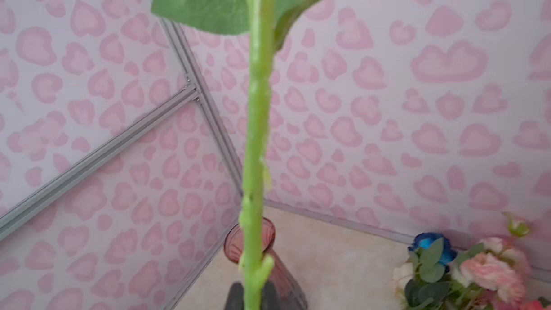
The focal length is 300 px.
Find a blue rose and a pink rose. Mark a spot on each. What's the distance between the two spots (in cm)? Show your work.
Blue rose: pixel (424, 240), depth ≈ 55.7 cm
Pink rose: pixel (484, 269), depth ≈ 45.7 cm
Gap in the image plane ≈ 3.5 cm
Depth gap = 55.7 - 45.7 = 10.0 cm
Distance = √(gap in the image plane² + depth gap²) = √(3.5² + 10.0²) = 10.6 cm
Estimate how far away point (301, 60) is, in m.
0.63
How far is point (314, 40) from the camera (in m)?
0.59
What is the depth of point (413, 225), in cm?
66.9
